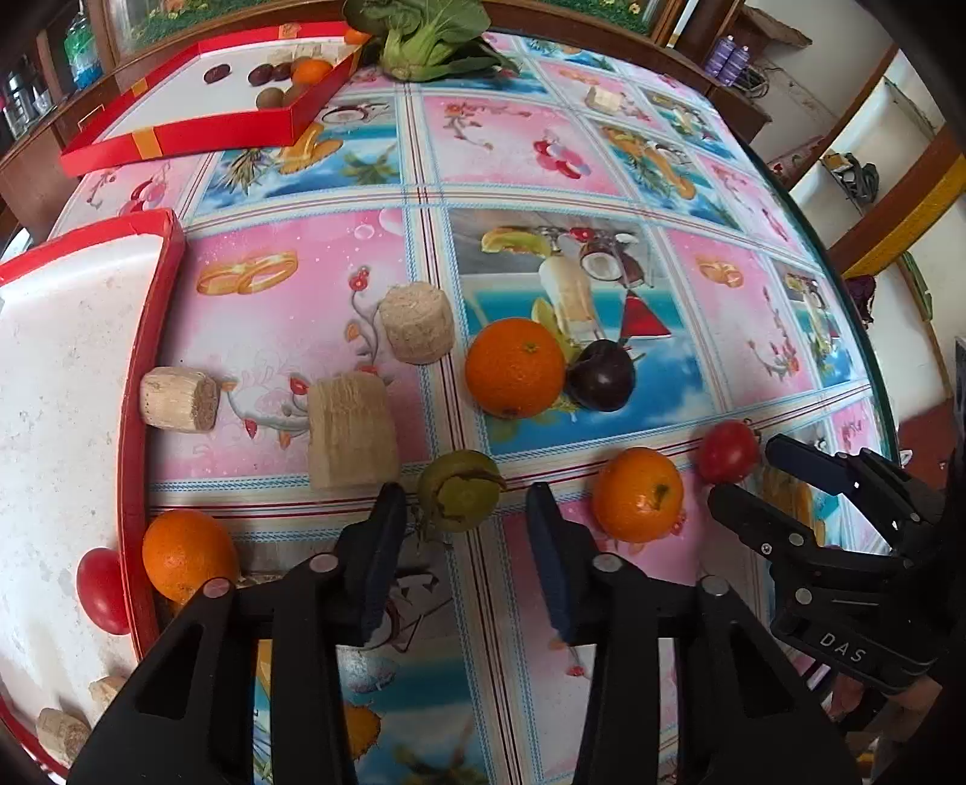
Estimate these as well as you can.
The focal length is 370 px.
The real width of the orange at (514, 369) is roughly 34mm.
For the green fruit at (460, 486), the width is 26mm.
